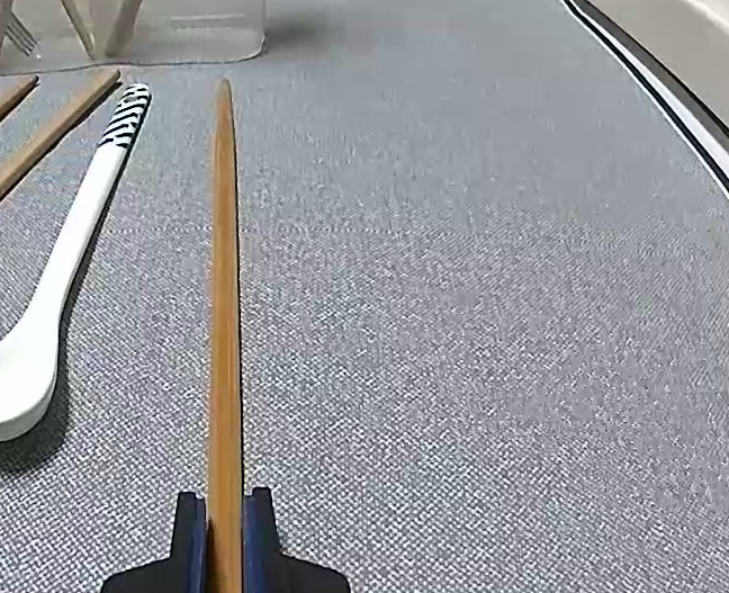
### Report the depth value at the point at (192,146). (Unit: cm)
Around 23.3 centimeters

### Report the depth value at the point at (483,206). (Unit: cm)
Around 21.6 centimeters

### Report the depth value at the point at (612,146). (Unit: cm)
Around 25.5 centimeters

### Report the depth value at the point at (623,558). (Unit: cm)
Around 12.7 centimeters

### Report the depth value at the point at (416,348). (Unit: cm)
Around 16.7 centimeters

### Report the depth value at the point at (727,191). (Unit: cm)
Around 23.7 centimeters

